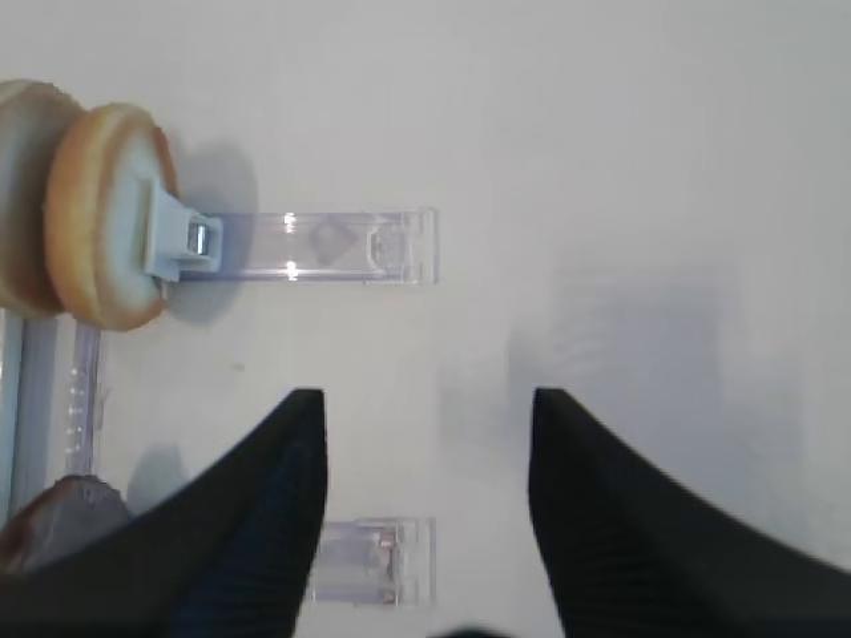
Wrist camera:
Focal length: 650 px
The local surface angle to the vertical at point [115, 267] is 6°.
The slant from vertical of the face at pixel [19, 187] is 12°.
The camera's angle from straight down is 5°.
